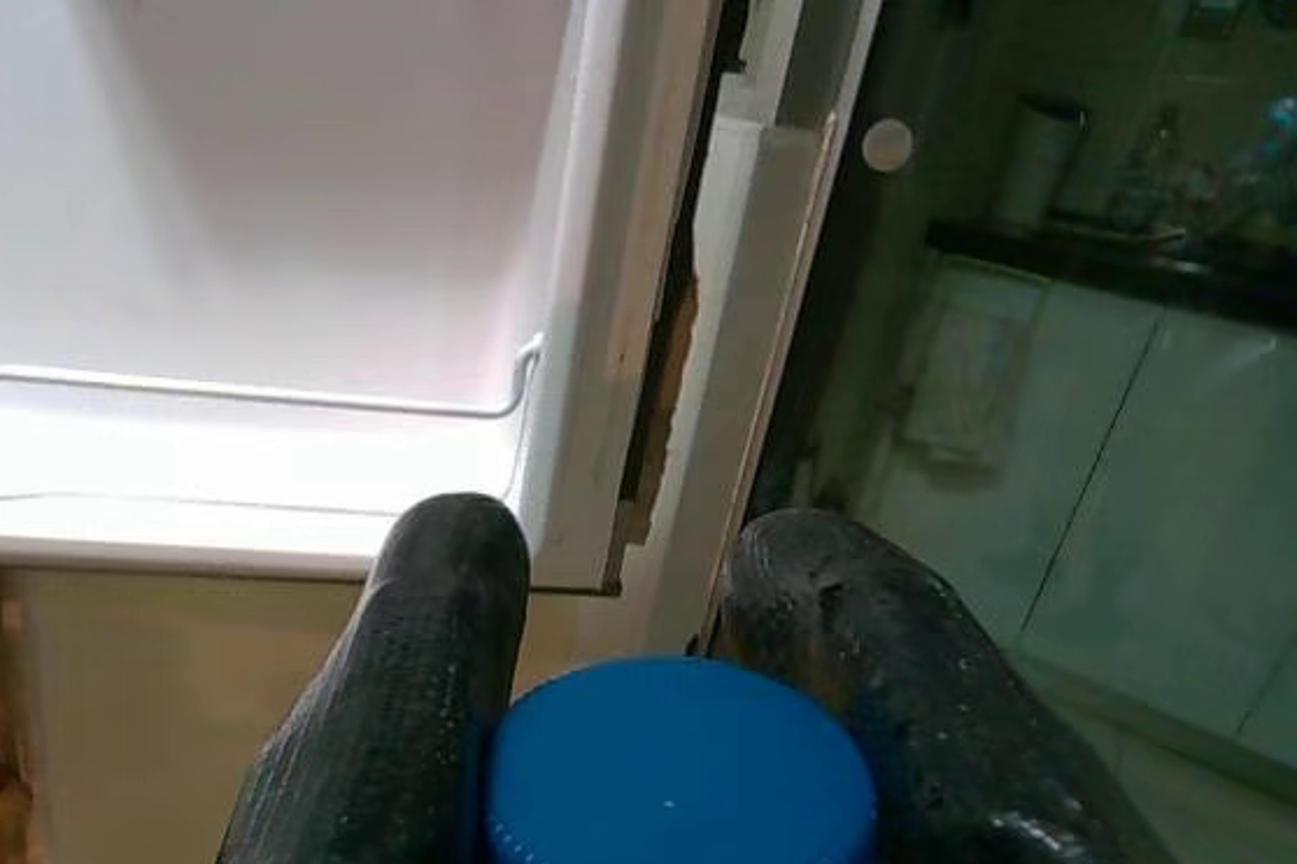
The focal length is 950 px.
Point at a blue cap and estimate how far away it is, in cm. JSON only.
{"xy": [683, 809], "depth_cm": 6.4}
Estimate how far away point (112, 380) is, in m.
0.315
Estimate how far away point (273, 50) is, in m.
0.285
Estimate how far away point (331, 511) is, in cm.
30.1
